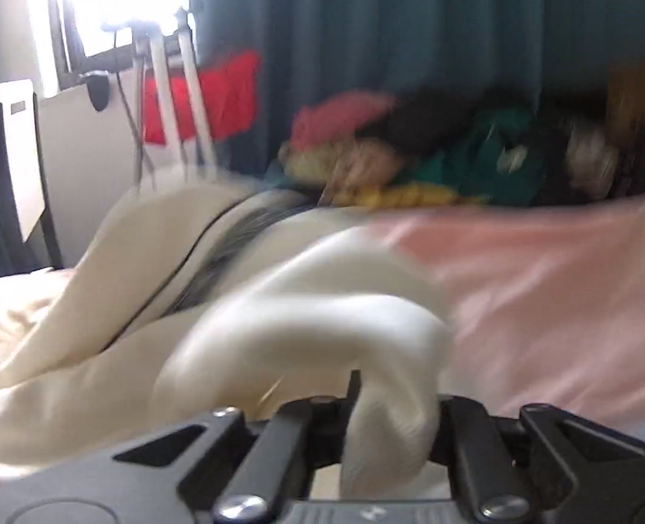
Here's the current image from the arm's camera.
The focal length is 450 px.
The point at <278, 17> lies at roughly 1.33 m from the camera.
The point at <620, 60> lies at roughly 1.28 m from the camera.
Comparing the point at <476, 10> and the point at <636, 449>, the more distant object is the point at <476, 10>.
